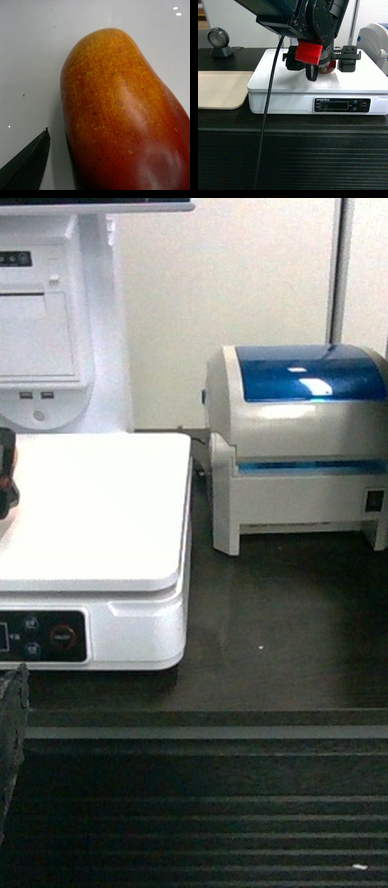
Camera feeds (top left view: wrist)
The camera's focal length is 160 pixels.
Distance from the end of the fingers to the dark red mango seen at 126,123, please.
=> 1.6 inches
